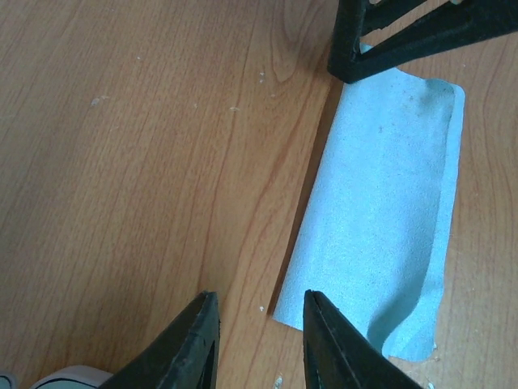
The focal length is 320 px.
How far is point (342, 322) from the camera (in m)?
0.073
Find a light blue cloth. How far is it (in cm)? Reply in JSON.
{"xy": [371, 246], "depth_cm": 14.5}
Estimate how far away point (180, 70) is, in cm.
16.0
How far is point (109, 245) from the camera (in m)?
0.136
